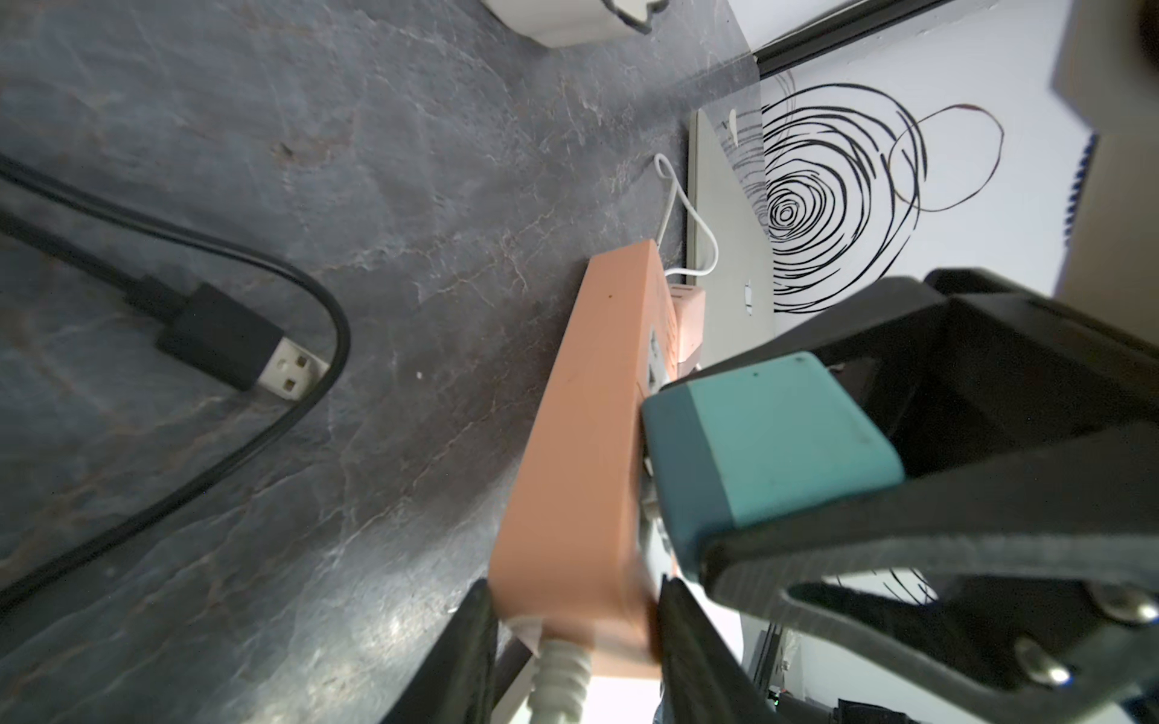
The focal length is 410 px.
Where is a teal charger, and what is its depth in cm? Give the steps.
Position in the image: (762, 441)
Edges: (658, 495), (853, 401)
Size in pixels = sqrt((853 - 658)^2 + (495 - 401)^2) = 216 px
Actual size: about 4.6 cm
Distance from the camera = focal length * actual size / size in pixels = 410 * 4.6 / 216 = 8.7 cm
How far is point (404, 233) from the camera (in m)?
0.121
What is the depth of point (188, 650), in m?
0.080
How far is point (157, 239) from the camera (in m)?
0.078
